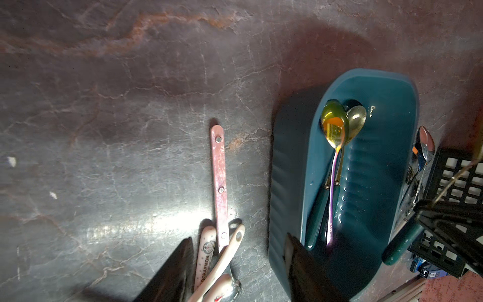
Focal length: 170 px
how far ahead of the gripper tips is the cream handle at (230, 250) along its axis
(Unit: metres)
approximately 0.051 m

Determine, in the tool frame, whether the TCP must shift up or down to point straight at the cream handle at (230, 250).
down

